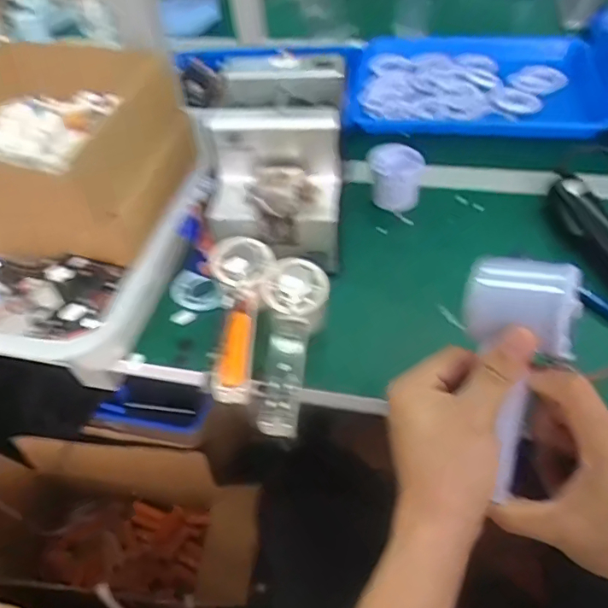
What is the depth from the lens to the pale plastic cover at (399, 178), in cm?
60.6
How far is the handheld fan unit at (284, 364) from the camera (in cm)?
46.6
